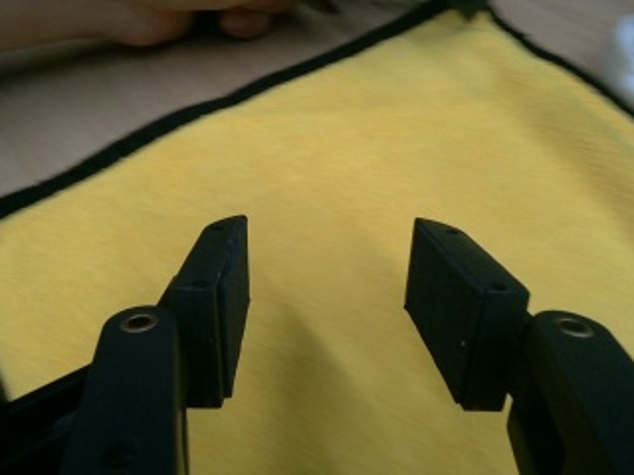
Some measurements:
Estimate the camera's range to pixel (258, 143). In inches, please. The camera is 7 inches from pixel (258, 143).
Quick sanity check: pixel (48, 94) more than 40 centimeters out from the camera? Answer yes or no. No
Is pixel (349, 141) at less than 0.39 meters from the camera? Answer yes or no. Yes
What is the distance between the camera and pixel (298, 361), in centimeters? Maybe 14 centimeters.
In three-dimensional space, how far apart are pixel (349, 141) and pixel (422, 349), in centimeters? Just about 9 centimeters.
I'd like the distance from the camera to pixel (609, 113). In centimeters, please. 22 centimeters.
